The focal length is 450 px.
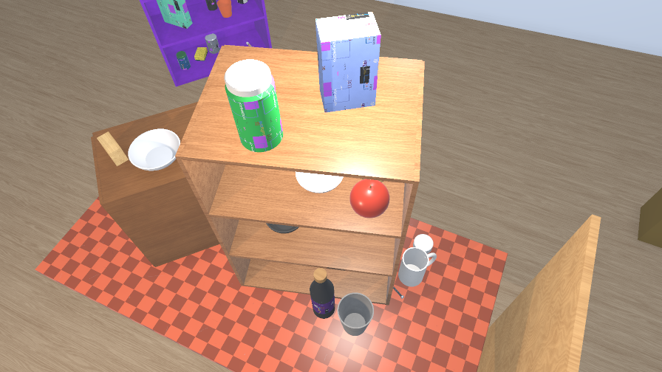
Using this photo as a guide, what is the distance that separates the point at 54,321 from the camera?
2007 millimetres

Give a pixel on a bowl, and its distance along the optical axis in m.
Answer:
(154, 149), 1.086 m

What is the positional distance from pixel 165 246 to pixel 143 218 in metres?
0.153

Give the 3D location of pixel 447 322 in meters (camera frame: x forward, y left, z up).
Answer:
(1.185, -0.307, -0.359)

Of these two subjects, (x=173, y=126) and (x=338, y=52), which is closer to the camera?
(x=338, y=52)

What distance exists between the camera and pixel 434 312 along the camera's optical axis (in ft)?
3.937

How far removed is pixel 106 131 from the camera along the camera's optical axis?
3.703ft

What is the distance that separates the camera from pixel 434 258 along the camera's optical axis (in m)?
1.222

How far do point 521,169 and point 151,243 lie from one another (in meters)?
1.939

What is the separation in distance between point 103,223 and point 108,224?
0.056 feet

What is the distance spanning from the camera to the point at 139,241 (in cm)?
116.8

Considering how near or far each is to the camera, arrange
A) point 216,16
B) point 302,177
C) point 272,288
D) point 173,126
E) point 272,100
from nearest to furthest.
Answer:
point 272,100 < point 302,177 < point 173,126 < point 272,288 < point 216,16

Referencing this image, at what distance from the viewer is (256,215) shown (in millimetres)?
920

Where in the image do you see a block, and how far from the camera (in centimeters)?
(112, 148), 103.6 centimeters

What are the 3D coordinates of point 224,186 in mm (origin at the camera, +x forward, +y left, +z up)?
(962, 229, -1)

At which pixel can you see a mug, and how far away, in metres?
(415, 263), 1.260 metres

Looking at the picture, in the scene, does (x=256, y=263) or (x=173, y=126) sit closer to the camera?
(x=173, y=126)

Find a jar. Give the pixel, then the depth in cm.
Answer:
(254, 105), 66.5 cm

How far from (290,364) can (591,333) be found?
4.783ft

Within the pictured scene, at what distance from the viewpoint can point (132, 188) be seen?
3.375ft

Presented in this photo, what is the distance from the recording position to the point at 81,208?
233.6 cm
